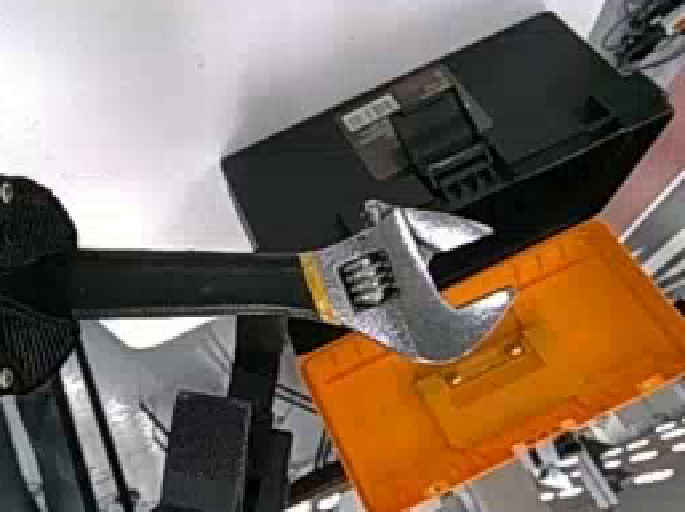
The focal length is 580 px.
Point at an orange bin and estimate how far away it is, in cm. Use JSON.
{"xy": [593, 342], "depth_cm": 59.6}
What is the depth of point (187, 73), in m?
0.417
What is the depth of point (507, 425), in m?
0.576
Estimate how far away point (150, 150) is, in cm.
46.8
